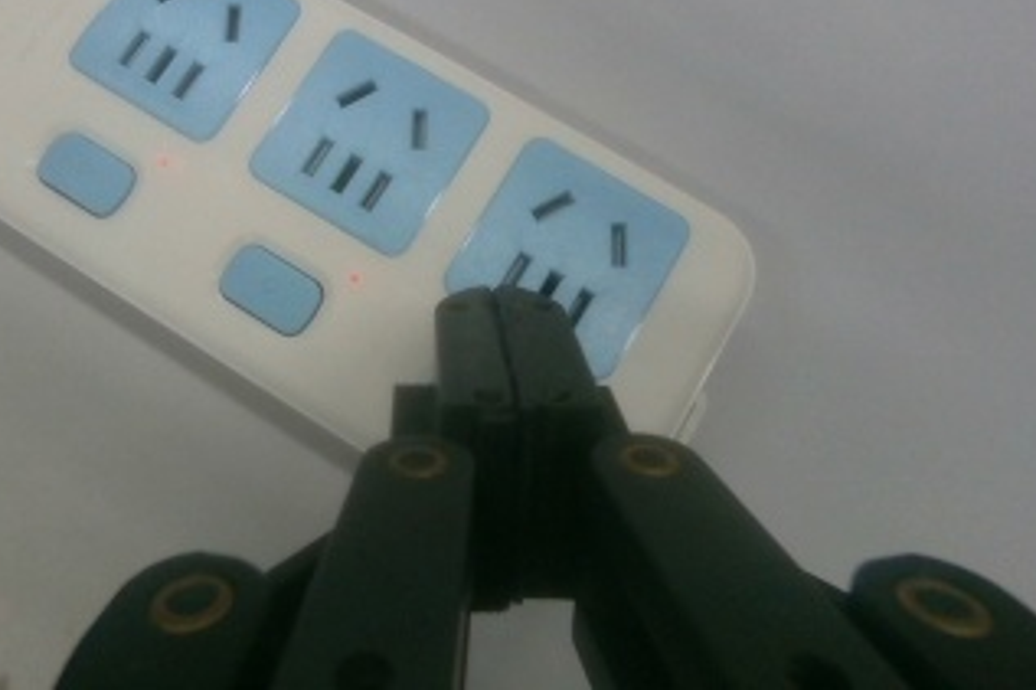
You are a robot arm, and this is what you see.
Input: Is the horizontal gap from the power strip to the left edge bigger than half the image width?
Output: no
Input: If one sentence says the blue button at (269, 289) is not left of centre and another says the blue button at (269, 289) is not right of centre, which sentence is correct, the second or the first?
Output: the second
Input: To get the power strip centred in the shot as soon as possible, should the camera turn right or left?
Output: left
Input: Is a leftward sweep from the image centre the one that risks meeting the blue button at (269, 289)?
Output: yes
